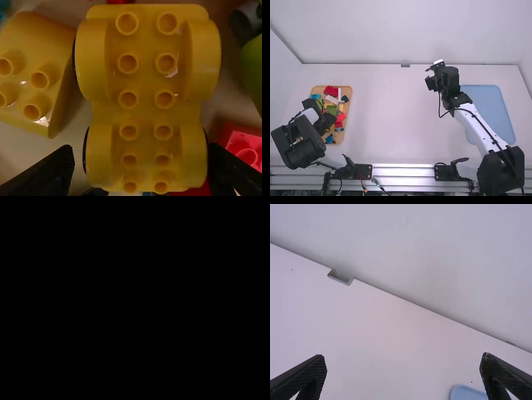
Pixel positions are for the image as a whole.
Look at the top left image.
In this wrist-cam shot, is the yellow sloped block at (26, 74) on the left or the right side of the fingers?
left
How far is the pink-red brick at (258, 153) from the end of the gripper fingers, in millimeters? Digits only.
69
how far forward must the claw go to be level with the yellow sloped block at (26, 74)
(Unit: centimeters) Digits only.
0.6
